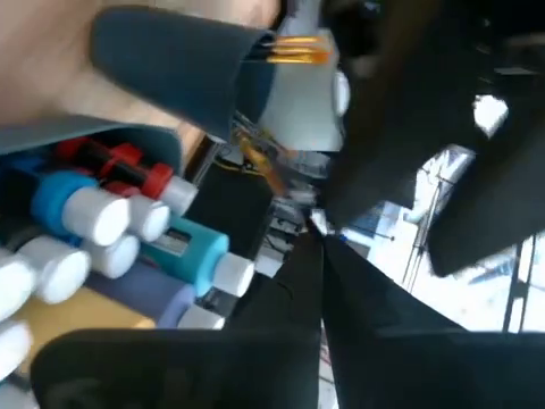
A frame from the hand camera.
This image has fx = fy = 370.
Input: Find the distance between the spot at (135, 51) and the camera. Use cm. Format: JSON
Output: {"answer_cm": 26}
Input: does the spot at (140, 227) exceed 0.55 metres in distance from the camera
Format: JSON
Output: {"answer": false}
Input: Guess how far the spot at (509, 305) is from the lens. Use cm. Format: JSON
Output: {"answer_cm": 261}
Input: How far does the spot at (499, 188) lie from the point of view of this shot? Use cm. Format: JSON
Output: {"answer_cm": 6}
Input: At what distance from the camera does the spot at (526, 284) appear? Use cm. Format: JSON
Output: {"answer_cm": 262}
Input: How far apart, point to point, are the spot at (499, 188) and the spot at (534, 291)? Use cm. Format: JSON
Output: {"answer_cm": 321}
